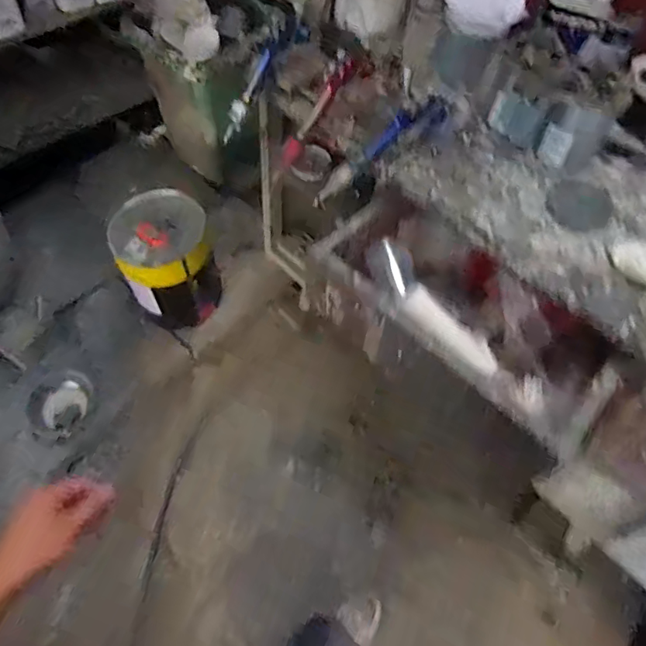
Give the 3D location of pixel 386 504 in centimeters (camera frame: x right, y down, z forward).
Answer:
(16.4, 46.8, 146.8)

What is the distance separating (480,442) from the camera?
1444mm

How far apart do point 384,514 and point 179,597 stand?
544 millimetres

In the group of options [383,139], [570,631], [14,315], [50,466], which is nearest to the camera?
[383,139]

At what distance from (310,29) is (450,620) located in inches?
53.51

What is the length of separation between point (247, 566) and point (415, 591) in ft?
1.36

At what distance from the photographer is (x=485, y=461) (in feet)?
4.70

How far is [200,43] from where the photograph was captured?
1.44 meters

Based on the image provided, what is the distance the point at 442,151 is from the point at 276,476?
983 millimetres

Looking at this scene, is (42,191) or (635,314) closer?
(635,314)

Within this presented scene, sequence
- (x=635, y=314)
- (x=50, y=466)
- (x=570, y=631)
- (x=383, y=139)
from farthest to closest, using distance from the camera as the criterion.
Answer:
(x=50, y=466) → (x=570, y=631) → (x=383, y=139) → (x=635, y=314)

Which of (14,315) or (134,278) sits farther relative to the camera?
(14,315)

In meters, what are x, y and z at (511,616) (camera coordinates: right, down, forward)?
(0.430, 0.665, 1.325)

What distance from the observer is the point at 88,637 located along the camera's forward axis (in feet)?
4.18

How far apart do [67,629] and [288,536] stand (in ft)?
1.76

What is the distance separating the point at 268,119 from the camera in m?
1.16

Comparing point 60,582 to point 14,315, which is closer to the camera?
point 60,582

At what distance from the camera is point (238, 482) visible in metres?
1.49

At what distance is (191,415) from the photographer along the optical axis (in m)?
1.56

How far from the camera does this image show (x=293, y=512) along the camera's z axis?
4.756ft

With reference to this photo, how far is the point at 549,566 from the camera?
4.398 ft

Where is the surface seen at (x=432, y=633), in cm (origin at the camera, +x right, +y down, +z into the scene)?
(25.2, 71.4, 134.4)

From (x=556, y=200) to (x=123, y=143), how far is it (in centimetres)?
162.7
